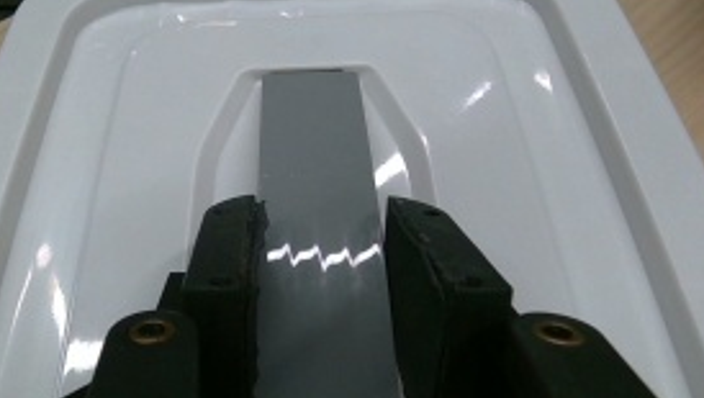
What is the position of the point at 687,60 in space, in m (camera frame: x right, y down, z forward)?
(0.187, -0.078, 0.345)

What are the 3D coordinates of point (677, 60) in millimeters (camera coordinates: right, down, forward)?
(181, -78, 345)

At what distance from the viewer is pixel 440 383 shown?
0.257ft

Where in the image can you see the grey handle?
[314,152]

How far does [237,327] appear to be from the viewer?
0.07m

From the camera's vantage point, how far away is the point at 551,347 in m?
0.07

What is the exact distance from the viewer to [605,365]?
0.07m

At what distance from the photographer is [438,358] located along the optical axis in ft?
0.26

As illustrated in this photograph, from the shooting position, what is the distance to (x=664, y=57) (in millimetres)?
346

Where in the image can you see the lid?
(116,103)

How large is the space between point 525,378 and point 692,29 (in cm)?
36.3

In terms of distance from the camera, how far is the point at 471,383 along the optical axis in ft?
0.26

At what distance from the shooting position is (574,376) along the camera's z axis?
6.4 centimetres
